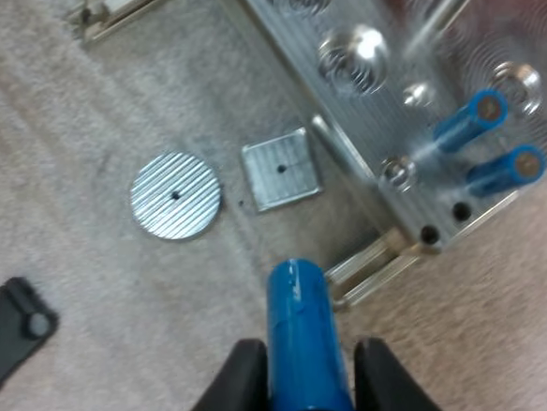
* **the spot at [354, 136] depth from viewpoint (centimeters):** 31.0
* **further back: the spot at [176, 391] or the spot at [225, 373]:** spot at [176, 391]
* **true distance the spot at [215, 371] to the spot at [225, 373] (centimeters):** 26.0
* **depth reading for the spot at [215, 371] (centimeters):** 34.2
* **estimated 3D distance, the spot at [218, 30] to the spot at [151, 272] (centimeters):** 15.9
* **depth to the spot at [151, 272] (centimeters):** 34.6
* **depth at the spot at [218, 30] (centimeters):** 37.0
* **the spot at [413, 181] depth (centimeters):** 30.9
